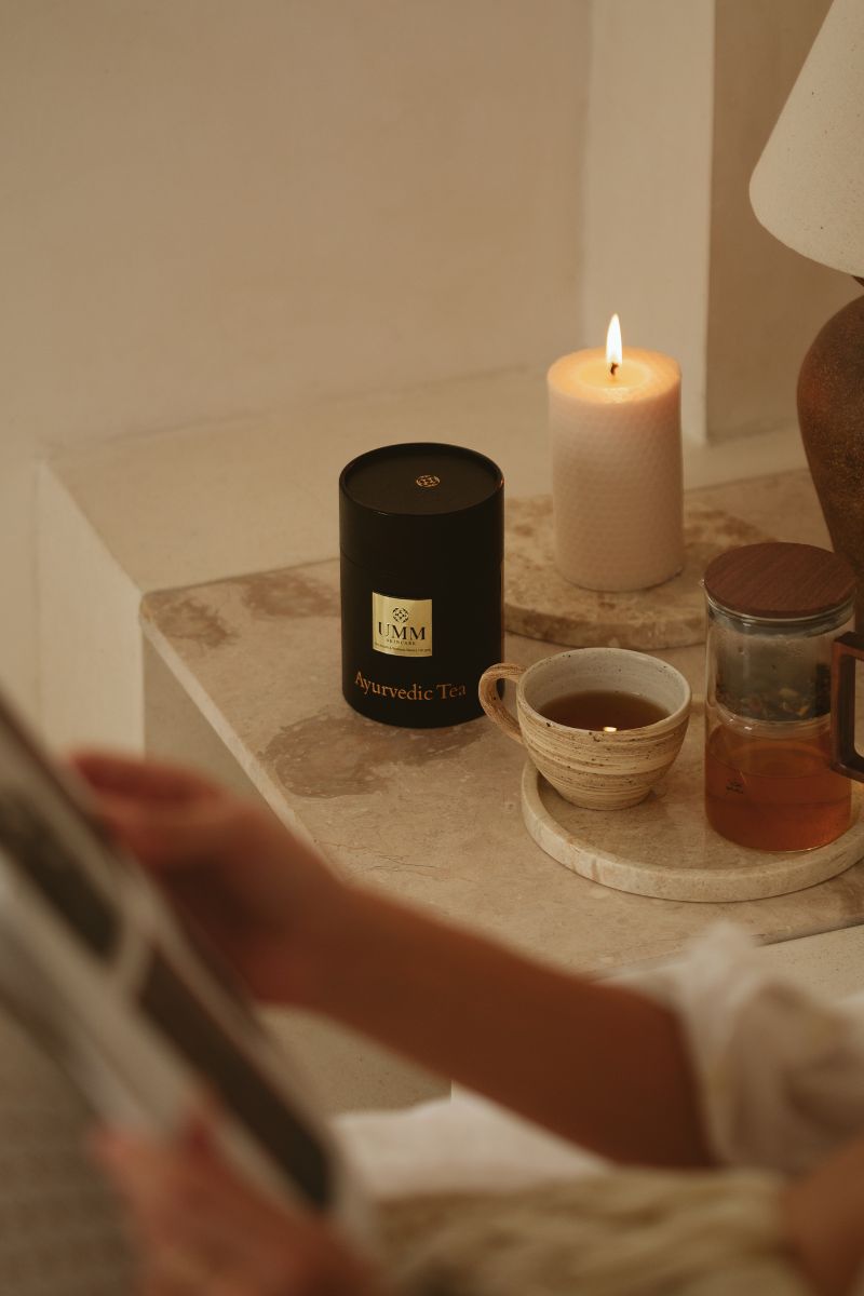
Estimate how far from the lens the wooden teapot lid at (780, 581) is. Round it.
roughly 125 centimetres

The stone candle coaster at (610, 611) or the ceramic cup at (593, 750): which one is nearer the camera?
the ceramic cup

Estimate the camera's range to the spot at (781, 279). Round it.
roughly 173 centimetres

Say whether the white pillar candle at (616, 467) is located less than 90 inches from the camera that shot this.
yep

